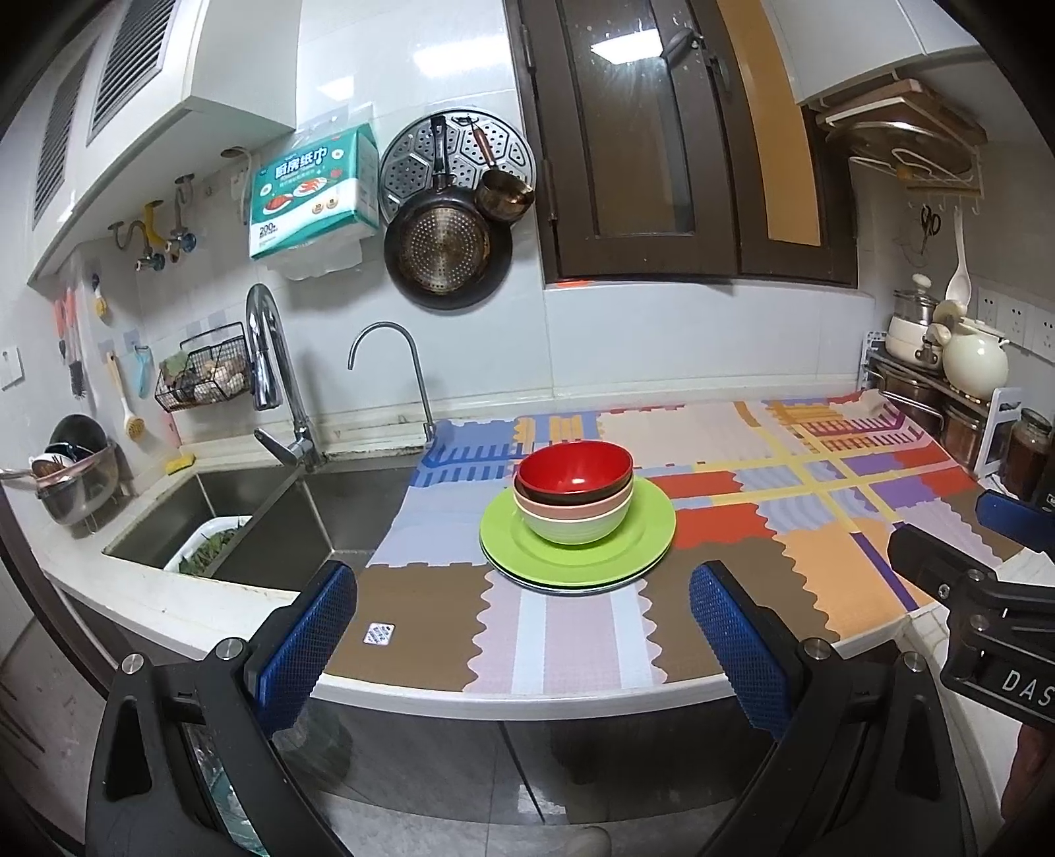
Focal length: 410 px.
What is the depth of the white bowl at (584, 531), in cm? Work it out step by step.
Physical size ≈ 9.6 cm
Edge pixels: (529, 527), (625, 516)
Apparent size = √((625 − 529)² + (527 − 516)²) = 97 px
Depth = focal length × physical size / apparent size = 410 × 9.6 / 97 = 40.6 cm
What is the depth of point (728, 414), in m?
0.677
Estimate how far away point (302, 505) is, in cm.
70.5
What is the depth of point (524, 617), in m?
0.348
